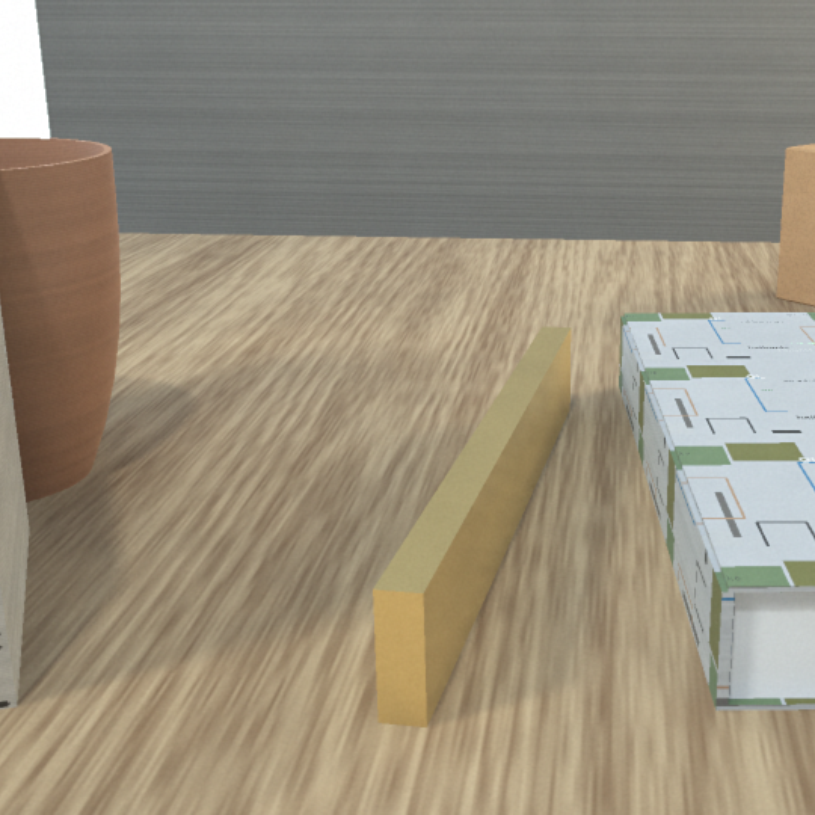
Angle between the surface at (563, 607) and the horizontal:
0 deg
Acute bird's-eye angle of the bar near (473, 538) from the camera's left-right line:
75 deg
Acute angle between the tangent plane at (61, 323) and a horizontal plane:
83 deg
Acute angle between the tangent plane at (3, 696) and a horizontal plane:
90 deg
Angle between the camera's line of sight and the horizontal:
18 deg
